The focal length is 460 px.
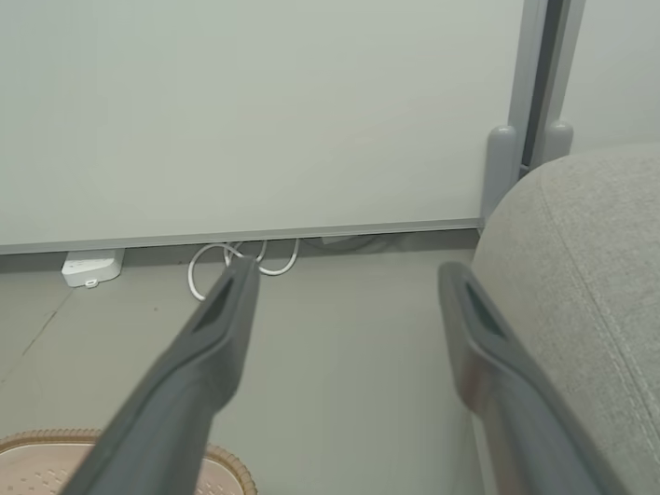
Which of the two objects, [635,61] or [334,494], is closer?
[334,494]

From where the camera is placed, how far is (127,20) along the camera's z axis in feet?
1.901

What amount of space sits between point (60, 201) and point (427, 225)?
60.8cm

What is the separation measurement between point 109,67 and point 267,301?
0.406 meters

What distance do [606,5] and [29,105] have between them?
30.92 inches

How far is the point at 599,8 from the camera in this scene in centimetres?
53.9

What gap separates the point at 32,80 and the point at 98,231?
0.855 feet

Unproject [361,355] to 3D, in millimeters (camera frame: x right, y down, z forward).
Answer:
(44, 156, 653)

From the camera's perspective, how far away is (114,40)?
59.6cm

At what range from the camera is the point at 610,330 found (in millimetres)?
229

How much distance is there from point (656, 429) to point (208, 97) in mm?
620

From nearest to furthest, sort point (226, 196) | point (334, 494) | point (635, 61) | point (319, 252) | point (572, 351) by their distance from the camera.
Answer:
point (572, 351)
point (334, 494)
point (635, 61)
point (226, 196)
point (319, 252)

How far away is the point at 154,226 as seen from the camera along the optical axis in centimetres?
78.4

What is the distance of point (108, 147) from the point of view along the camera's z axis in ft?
2.284

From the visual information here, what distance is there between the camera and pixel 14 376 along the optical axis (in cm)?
68.7

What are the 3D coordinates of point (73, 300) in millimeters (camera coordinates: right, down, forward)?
(-449, 93, 809)

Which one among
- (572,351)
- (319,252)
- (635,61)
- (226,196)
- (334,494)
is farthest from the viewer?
(319,252)

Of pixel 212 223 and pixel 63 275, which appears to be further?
pixel 63 275

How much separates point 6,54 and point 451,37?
58.9 cm

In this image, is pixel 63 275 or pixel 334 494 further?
pixel 63 275

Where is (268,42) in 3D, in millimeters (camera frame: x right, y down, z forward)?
(-80, -264, 589)

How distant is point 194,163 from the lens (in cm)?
70.6

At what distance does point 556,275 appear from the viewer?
28.0cm
